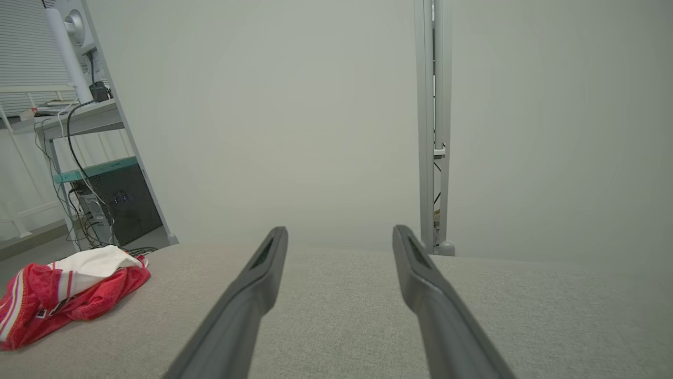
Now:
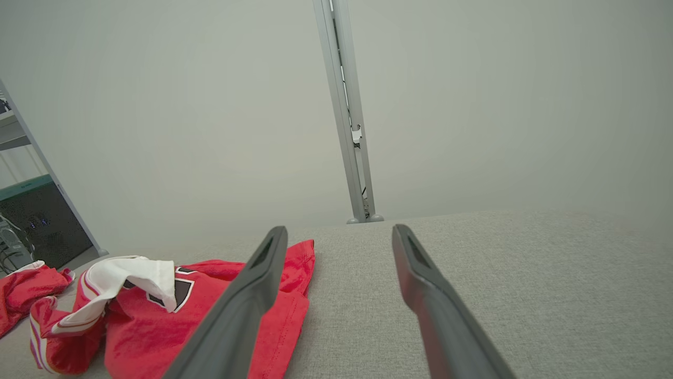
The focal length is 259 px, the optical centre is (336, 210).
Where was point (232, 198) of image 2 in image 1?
[296, 203]
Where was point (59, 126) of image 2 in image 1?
[151, 117]
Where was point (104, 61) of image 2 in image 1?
[199, 60]
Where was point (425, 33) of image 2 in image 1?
[539, 49]
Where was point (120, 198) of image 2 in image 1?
[194, 189]
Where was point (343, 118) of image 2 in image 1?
[427, 134]
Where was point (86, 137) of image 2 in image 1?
[173, 130]
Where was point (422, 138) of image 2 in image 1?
[518, 165]
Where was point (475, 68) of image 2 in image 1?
[597, 92]
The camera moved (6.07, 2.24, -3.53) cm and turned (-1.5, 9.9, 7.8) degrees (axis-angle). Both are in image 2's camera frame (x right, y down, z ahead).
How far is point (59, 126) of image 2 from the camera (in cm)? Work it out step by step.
Match in image 1: (151, 117)
Lens distortion: too large to triangulate
Depth ≈ 73.2 cm
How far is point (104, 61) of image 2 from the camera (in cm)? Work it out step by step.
Match in image 1: (199, 60)
Lens distortion: too large to triangulate
Depth ≈ 64.3 cm
